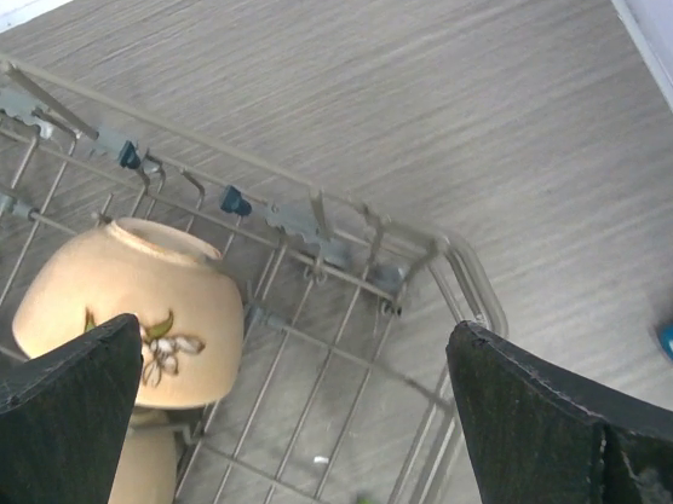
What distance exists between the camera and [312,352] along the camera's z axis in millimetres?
352

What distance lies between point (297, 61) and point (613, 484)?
363 millimetres

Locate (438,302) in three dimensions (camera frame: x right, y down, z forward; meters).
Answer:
(0.068, 0.034, 0.355)

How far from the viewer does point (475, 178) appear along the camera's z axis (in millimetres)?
368

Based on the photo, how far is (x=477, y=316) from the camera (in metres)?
0.347

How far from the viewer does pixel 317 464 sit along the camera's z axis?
1.115ft

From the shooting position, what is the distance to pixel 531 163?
368 mm

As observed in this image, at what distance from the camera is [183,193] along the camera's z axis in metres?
0.372

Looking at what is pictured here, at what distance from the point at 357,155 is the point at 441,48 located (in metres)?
0.099

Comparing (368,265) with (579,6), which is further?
(579,6)

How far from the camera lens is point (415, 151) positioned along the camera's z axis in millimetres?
372

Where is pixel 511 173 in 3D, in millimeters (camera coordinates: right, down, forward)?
(119, -53, 367)

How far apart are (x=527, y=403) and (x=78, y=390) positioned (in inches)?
3.52

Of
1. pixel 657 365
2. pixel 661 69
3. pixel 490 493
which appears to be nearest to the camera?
pixel 490 493

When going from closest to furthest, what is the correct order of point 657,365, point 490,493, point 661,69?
point 490,493 < point 657,365 < point 661,69

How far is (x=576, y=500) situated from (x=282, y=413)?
0.926 ft

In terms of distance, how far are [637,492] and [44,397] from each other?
9.4cm

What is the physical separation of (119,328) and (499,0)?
369 millimetres

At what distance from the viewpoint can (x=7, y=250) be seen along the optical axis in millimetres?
369

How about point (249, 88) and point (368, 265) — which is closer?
point (368, 265)

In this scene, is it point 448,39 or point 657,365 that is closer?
point 657,365

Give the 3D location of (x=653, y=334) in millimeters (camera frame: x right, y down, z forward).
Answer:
(204, 53, 347)

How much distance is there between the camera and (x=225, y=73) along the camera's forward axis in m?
0.386
